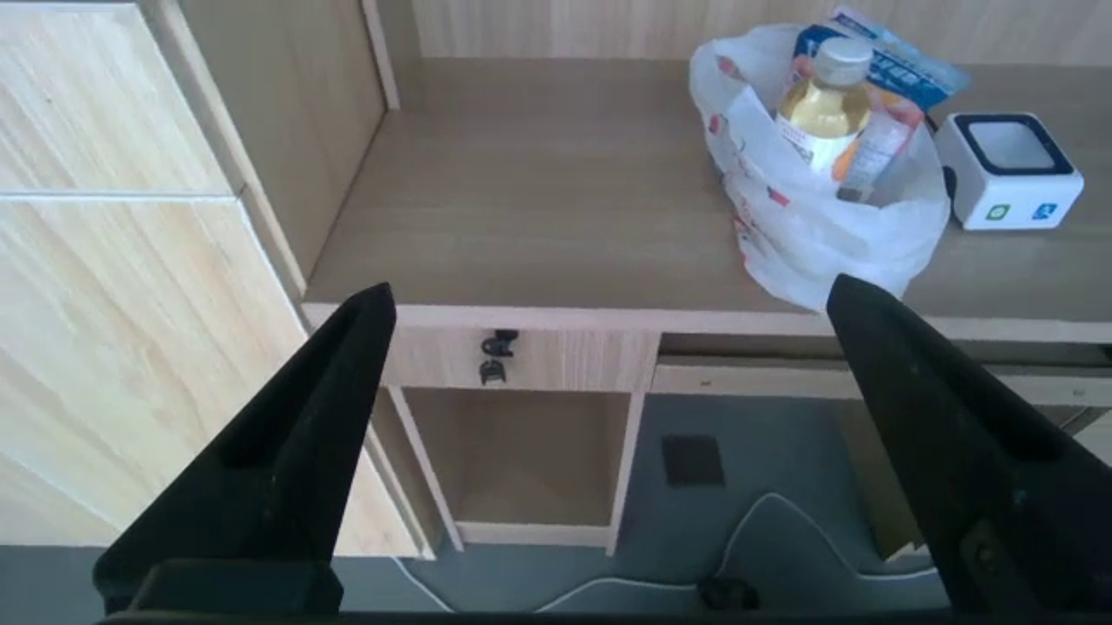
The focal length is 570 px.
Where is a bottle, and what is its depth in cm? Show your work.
Position in the image: (824, 110)
Endpoints: (793, 88), (867, 118)
Span in pixels = sqrt((867 - 793)^2 + (118 - 88)^2) = 80 px
True span ≈ 6.3 cm
Depth = focal length * true span / span in pixels = 570 * 6.3 / 80 = 44.9 cm
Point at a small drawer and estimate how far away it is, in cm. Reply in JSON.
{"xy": [562, 361], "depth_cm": 56.1}
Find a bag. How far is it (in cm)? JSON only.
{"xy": [812, 236], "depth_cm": 45.4}
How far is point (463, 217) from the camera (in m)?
0.56
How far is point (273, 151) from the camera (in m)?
0.44
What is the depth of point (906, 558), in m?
1.01
